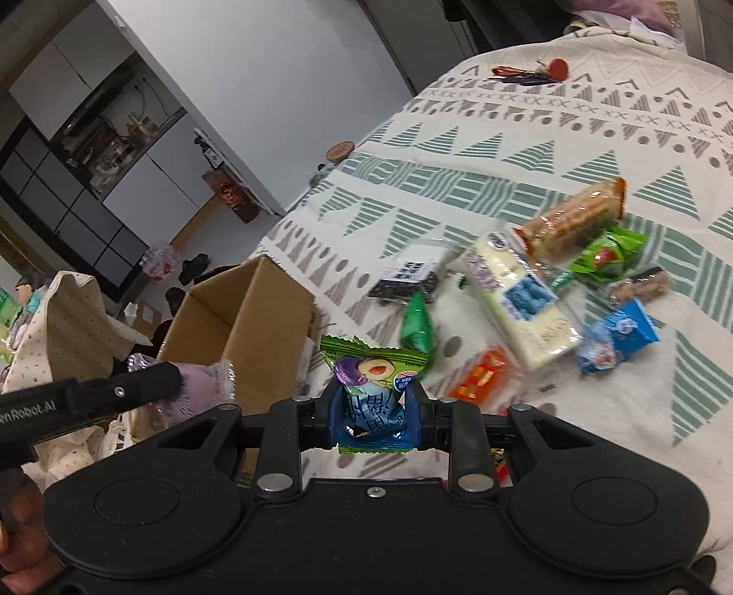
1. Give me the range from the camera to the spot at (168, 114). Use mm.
2138
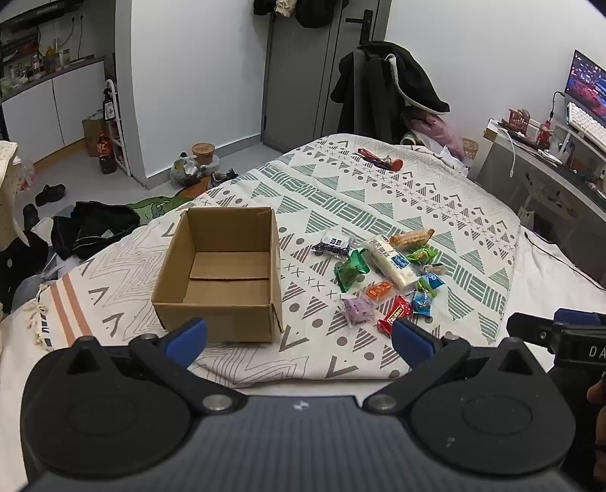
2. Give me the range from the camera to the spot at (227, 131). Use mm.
1653
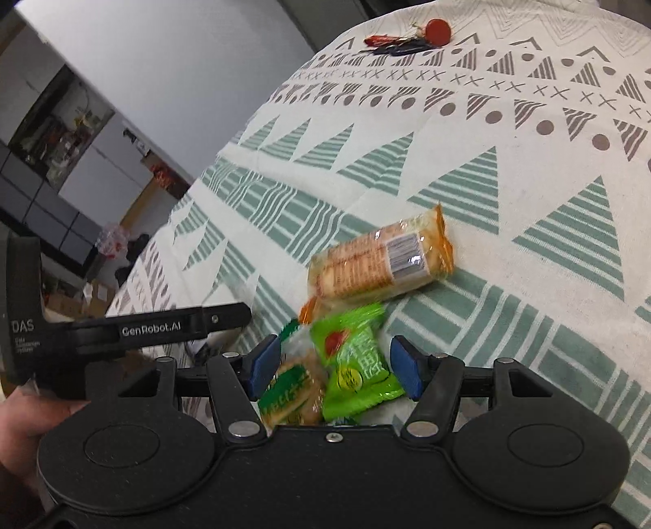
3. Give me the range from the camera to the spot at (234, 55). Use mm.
1094
